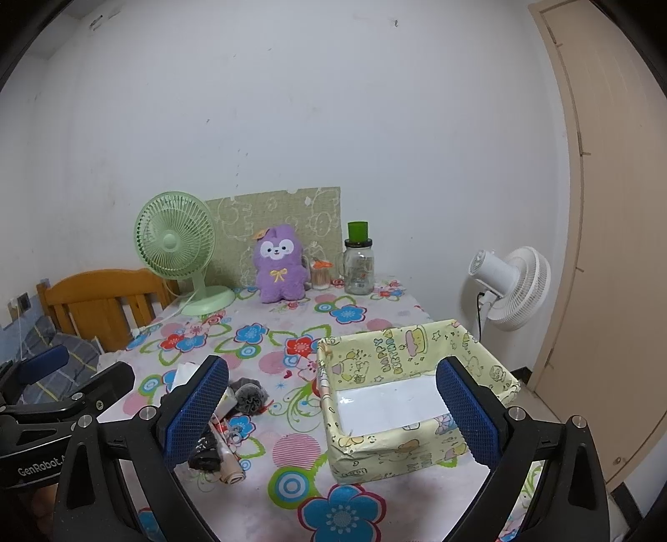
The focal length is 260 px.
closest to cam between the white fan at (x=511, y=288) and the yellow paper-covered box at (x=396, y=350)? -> The yellow paper-covered box.
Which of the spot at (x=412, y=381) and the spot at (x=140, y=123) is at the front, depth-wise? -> The spot at (x=412, y=381).
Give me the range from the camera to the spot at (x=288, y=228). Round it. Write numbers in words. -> Seventy-one centimetres.
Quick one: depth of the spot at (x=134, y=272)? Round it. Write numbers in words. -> Sixty-eight centimetres.
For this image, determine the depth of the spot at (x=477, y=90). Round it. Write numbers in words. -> Sixty centimetres.
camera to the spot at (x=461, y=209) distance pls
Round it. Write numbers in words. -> Seventy-five centimetres.
